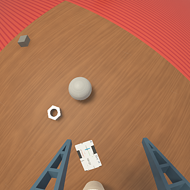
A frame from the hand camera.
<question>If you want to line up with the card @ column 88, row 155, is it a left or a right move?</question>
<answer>Pretty sure it's left.</answer>
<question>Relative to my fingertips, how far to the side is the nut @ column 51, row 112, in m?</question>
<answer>Approximately 0.151 metres to the left.</answer>
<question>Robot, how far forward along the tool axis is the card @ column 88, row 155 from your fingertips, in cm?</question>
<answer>Roughly 14.4 centimetres ahead of the tips.</answer>
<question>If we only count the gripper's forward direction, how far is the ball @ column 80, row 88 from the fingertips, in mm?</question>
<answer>205 millimetres in the pointing direction.</answer>
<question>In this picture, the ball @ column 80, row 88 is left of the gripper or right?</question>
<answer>That's left.</answer>
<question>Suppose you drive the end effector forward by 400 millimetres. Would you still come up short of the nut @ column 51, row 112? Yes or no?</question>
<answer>no</answer>
